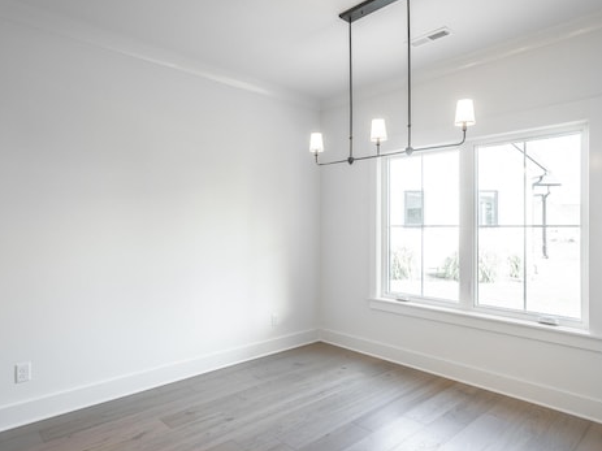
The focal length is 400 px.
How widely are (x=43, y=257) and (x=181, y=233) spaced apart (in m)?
1.03

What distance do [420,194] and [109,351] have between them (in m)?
3.04

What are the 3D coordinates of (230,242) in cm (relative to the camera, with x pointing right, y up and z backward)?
(-67, -16, -397)

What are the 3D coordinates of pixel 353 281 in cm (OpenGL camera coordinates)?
(58, -61, -444)

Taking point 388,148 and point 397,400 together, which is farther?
point 388,148

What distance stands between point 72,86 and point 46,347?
6.18 feet

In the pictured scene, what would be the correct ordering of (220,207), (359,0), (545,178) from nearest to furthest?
(359,0), (545,178), (220,207)

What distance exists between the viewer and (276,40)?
324 centimetres

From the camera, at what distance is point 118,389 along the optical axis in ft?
10.7

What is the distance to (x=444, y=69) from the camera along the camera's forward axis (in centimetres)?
353

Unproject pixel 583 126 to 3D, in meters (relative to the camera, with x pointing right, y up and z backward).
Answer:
(2.06, 0.72, -2.85)

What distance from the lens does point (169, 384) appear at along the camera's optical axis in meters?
3.49

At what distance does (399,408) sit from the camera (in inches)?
117

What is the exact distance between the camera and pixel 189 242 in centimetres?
367

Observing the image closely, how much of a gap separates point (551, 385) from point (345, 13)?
3.08 meters

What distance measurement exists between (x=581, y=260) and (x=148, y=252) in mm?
3365

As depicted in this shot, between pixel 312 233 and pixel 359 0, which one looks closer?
pixel 359 0

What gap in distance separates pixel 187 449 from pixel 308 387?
1159 mm

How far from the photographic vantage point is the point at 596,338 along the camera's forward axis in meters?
2.71

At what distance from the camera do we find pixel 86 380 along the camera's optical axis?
3.11 meters

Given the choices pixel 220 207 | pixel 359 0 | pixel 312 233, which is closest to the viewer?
pixel 359 0

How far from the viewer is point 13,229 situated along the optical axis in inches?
111

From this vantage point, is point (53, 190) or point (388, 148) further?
point (388, 148)
